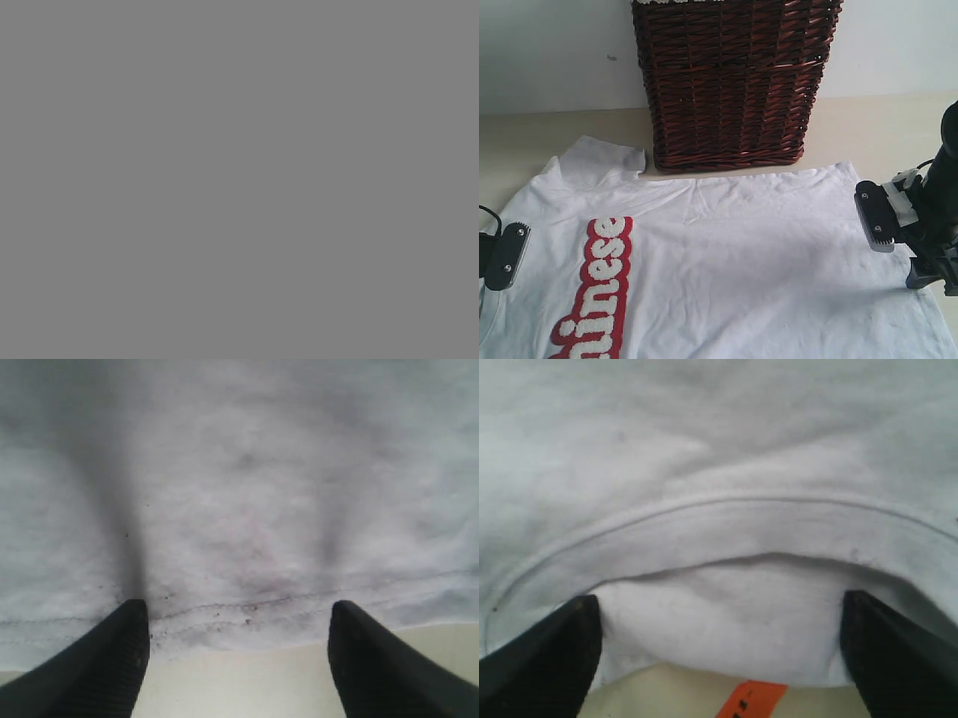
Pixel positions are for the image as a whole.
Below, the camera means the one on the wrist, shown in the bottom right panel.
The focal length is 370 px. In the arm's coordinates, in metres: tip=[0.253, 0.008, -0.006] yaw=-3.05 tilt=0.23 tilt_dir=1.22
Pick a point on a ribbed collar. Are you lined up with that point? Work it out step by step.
Ribbed collar: pixel (726, 527)
Going straight down, the gripper lands at: (722, 619)
Offset right in the picture ~ 0.000 m
Offset up in the picture ~ 0.033 m
Picture right, in the arm's axes = (cos(yaw), sin(yaw)) = (cos(-3.05), sin(-3.05)) = (-0.996, -0.091)
Picture up, in the arm's axes = (-sin(yaw), cos(yaw)) = (0.091, -0.996)
Move = offset right * picture right + offset up * picture up = 0.000 * (-0.996, -0.091) + 0.033 * (0.091, -0.996) = (0.003, -0.033) m
New position = tip + move = (0.253, 0.008) + (0.003, -0.033) = (0.256, -0.025) m
Distance to move = sqrt(0.003**2 + (-0.033)**2) = 0.033 m
Lined up (within 0.02 m)? 0.033 >= 0.02, so no
